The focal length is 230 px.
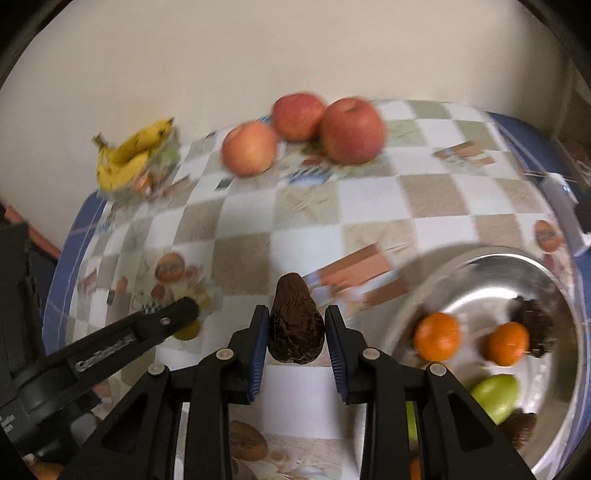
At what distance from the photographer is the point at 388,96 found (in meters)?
0.283

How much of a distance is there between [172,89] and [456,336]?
0.500 m

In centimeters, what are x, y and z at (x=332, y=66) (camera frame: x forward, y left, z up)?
(25.3, -5.8, 28.4)

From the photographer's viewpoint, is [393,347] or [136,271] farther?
[136,271]

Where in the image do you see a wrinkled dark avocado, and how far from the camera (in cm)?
[295,328], 11.1 cm

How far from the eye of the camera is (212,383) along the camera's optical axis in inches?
2.37

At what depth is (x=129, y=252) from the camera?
0.275 m

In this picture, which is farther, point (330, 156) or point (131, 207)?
point (131, 207)

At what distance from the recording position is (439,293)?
13.7 cm

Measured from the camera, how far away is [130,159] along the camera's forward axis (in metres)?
0.305

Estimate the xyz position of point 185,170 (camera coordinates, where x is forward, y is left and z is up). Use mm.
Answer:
(334, 183, 142)

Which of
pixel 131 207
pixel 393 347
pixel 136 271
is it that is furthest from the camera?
pixel 131 207

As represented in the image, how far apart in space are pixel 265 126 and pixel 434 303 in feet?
0.830

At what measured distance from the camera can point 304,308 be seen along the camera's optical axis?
0.120 metres

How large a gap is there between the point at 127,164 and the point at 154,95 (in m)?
0.140

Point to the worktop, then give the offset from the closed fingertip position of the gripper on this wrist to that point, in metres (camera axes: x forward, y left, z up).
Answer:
[369,206], offset (0.073, -0.069, 0.081)

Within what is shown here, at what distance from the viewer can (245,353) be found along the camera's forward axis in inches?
3.15

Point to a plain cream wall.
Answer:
(258, 48)

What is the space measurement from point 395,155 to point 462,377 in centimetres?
24.2

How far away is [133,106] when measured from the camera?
0.286 metres
